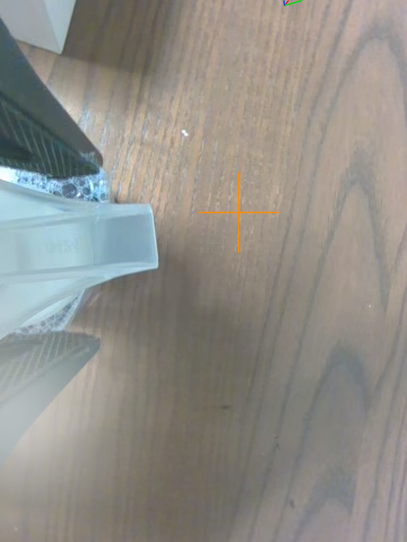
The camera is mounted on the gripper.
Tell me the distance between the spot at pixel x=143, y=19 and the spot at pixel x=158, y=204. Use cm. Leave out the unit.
11.7
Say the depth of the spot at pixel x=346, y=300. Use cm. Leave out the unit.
26.5
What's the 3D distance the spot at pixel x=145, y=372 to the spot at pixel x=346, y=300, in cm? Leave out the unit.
14.9
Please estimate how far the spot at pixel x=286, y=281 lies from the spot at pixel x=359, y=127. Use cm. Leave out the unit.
12.4
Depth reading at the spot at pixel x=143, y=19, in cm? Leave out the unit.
22.2
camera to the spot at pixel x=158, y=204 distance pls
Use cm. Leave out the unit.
23.2
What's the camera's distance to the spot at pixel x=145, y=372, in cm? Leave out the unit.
23.8
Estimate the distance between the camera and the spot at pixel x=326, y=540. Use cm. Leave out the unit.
27.4
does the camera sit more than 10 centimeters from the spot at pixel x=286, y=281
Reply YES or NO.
YES.
